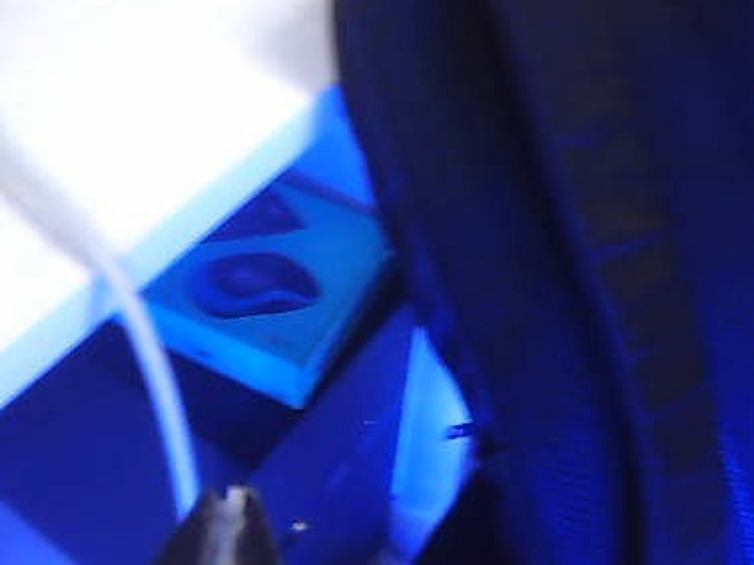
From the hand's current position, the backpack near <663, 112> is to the right.
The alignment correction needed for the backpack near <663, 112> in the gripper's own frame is 159 mm to the right and 101 mm down.
